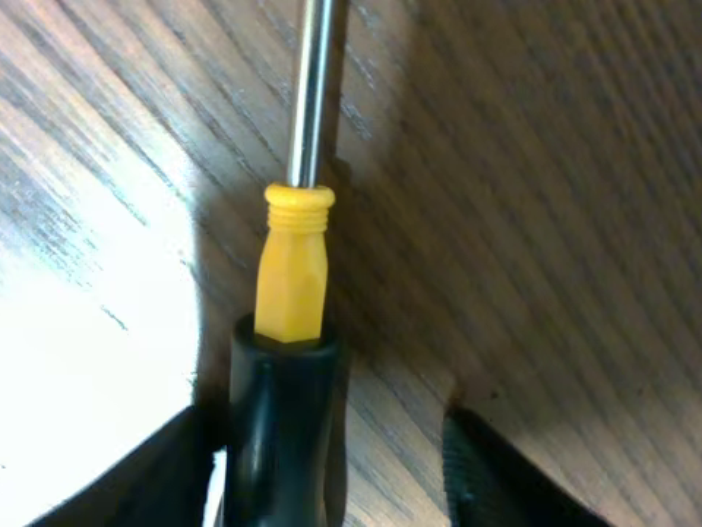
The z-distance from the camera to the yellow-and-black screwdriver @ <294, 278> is 73 mm.
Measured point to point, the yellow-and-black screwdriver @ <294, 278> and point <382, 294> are 22 mm apart.
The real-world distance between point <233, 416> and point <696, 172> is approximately 90 mm.
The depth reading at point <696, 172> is 85 mm.
